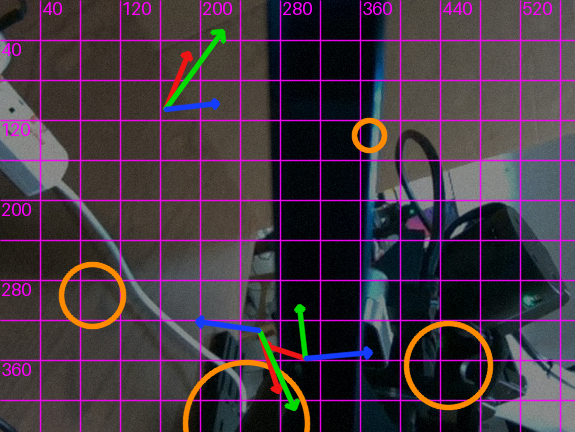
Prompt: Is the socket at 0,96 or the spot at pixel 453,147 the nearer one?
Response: The socket at 0,96.

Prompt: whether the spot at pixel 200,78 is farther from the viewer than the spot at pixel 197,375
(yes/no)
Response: Yes.

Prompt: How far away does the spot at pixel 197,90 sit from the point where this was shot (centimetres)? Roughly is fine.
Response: 84 centimeters.

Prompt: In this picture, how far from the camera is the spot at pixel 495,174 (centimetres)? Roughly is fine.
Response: 382 centimeters.

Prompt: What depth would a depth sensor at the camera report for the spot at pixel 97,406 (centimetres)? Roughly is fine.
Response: 44 centimeters.

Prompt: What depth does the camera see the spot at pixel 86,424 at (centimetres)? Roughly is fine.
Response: 42 centimeters.

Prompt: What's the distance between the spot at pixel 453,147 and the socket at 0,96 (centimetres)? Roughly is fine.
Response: 70 centimeters.

